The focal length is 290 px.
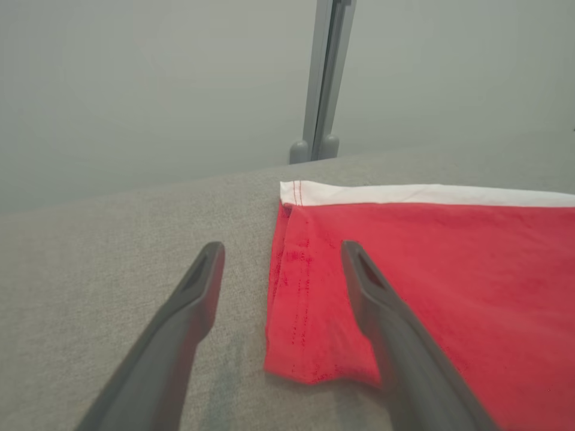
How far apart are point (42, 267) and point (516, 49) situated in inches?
37.12

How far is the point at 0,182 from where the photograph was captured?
431mm

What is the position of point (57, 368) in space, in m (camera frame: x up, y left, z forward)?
(-0.078, 0.117, 0.140)

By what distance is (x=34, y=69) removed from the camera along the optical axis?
37.5 centimetres

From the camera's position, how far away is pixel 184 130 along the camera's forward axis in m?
0.503

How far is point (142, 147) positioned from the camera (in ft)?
1.611

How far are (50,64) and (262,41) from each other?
0.297 m

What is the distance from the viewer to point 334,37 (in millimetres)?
518

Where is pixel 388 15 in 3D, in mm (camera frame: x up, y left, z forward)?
(354, -178, 526)

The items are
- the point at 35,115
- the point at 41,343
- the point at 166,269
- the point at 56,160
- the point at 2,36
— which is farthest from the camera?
the point at 56,160

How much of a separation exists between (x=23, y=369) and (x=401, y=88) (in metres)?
0.707

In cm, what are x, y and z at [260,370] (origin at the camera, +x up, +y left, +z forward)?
(-7.9, 1.4, 14.5)

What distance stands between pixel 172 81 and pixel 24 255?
0.340 meters

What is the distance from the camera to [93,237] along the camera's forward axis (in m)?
0.218

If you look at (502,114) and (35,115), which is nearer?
(35,115)

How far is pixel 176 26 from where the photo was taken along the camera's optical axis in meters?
0.413

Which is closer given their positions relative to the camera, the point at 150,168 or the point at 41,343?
the point at 41,343

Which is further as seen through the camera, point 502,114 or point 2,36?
point 502,114

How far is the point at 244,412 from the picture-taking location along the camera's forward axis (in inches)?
5.12

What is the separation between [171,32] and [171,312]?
18.23 inches

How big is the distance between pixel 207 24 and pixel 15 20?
0.232m

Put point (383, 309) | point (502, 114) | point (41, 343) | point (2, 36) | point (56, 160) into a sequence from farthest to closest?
point (502, 114) > point (56, 160) > point (2, 36) > point (41, 343) > point (383, 309)

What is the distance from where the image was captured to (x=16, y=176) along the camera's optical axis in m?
0.437
